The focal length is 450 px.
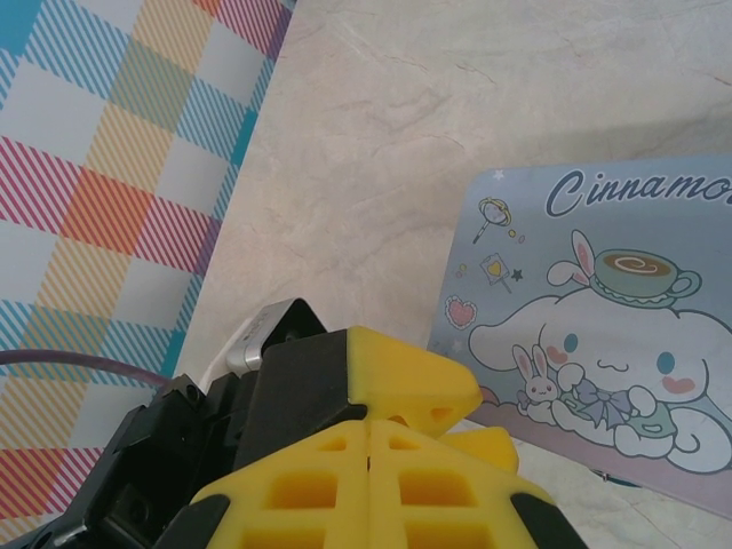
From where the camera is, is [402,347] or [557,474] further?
[557,474]

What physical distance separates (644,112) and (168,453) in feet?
0.997

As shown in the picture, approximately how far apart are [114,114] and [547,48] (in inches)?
19.74

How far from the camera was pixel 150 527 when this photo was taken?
0.376ft

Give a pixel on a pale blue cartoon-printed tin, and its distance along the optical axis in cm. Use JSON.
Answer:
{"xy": [606, 332], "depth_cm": 18.2}

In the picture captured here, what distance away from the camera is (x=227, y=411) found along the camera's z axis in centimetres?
14.6

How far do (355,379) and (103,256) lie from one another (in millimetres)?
566

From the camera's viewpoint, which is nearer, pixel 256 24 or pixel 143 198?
pixel 143 198

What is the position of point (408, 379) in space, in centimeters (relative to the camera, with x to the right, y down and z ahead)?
(1.2, 2.6, 11.5)

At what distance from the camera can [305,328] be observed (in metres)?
0.207

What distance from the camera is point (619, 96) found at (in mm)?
280

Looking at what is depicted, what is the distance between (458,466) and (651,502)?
209 millimetres

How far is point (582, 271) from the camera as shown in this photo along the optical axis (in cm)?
19.5

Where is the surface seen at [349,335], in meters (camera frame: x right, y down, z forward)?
(-0.003, 0.017, 0.130)

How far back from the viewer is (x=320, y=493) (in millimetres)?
72

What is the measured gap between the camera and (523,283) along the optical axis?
21.2cm

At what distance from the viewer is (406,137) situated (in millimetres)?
403
